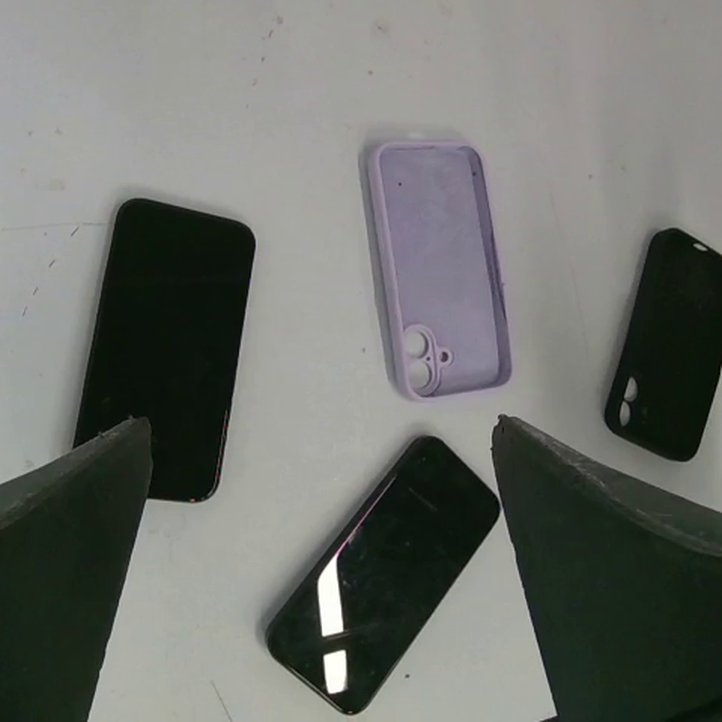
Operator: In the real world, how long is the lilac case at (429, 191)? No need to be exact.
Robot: 15 cm or so.
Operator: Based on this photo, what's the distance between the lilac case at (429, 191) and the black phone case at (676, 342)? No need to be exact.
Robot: ~20 cm
